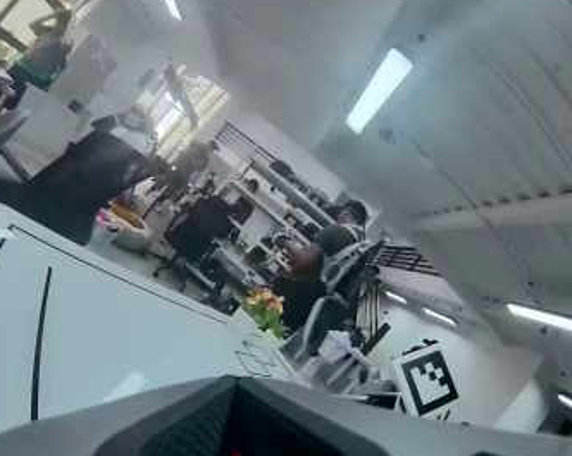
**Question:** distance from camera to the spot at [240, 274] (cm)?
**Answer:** About 267.9 centimetres

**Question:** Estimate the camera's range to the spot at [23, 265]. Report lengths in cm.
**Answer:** About 22.7 centimetres

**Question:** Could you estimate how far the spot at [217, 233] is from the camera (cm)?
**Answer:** About 308.5 centimetres

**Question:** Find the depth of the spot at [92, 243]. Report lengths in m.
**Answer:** About 1.885 metres

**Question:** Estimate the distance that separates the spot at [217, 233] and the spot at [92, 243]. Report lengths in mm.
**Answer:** About 1481 millimetres

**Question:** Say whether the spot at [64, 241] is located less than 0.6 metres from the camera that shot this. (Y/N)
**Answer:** Y

